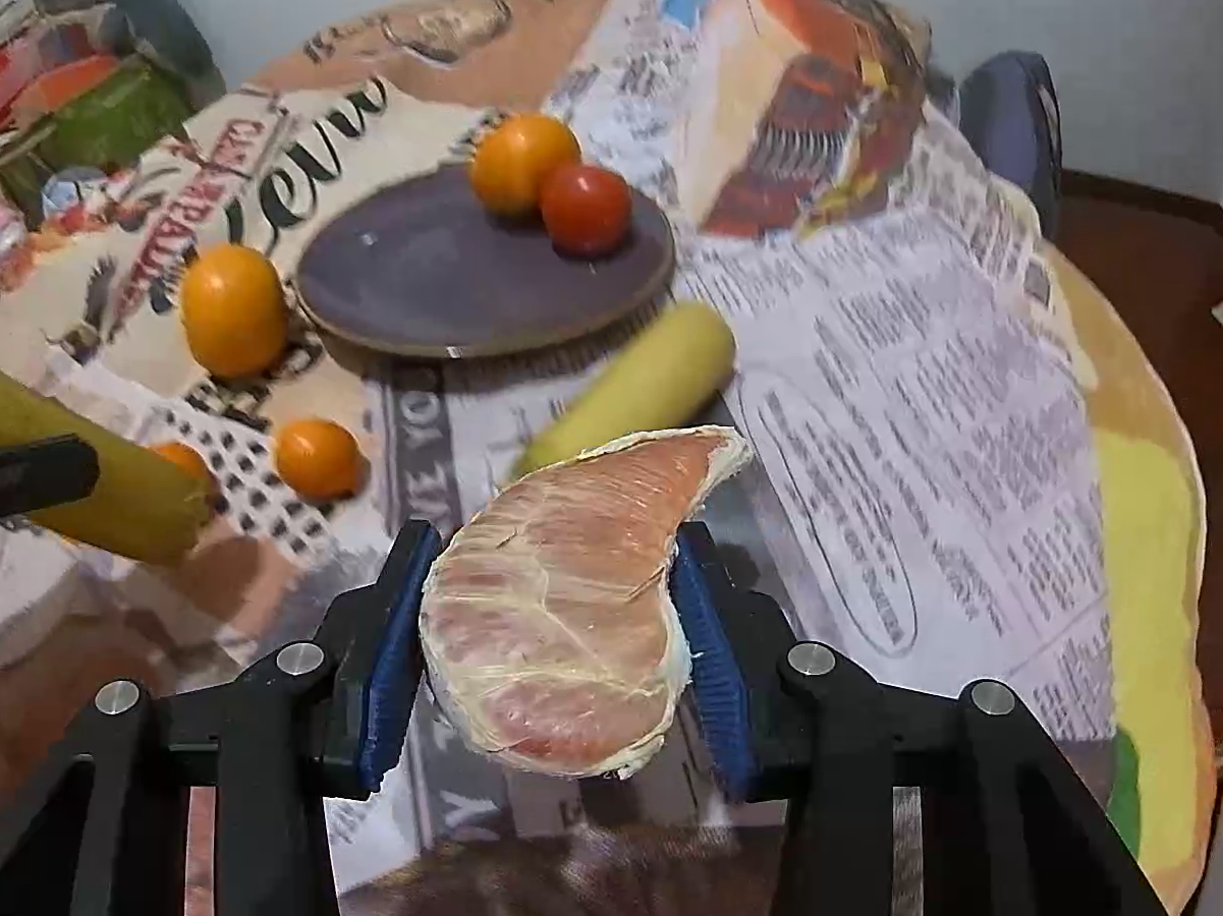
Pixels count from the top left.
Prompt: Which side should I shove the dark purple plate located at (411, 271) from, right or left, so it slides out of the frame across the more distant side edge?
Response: left

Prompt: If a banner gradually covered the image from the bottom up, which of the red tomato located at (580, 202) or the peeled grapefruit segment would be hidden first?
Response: the peeled grapefruit segment

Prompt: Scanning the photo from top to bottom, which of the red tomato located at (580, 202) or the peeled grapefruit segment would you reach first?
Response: the red tomato

